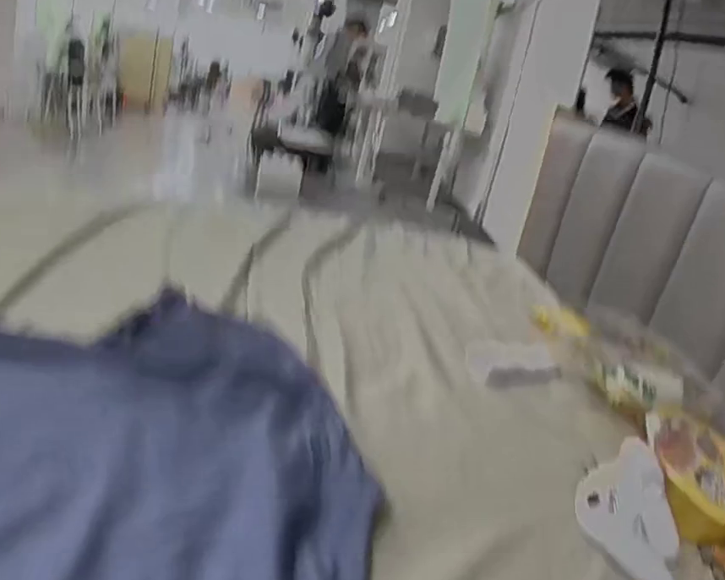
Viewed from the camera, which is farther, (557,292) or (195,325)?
(557,292)

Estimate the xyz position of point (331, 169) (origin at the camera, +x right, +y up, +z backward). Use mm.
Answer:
(-233, 1023, -4028)

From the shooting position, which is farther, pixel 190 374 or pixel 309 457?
pixel 190 374

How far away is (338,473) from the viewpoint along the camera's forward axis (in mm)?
360

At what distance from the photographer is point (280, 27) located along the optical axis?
6.17 m

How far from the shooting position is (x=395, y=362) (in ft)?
1.81

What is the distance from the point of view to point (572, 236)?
3.154 ft

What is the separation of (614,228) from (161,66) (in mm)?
6810

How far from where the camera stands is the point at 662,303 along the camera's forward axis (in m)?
0.69

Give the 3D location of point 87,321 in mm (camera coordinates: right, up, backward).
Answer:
(-302, -26, -472)

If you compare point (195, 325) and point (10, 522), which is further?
point (195, 325)

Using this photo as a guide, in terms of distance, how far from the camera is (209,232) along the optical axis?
80.9cm

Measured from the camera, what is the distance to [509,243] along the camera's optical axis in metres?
3.17

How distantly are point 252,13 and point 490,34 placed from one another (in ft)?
12.97

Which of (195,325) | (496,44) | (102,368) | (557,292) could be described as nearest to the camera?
(102,368)

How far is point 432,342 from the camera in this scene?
2.026ft

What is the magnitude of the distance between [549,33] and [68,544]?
363.3 cm

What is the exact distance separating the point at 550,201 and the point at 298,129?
3300mm

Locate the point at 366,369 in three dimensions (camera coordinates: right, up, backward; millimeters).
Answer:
(5, -86, -523)

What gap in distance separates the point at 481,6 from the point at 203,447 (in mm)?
4413

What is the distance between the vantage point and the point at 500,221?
343.3cm

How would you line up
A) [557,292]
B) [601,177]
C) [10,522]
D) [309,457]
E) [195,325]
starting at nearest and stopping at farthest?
[10,522] < [309,457] < [195,325] < [601,177] < [557,292]

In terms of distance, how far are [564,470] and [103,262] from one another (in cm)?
64.1
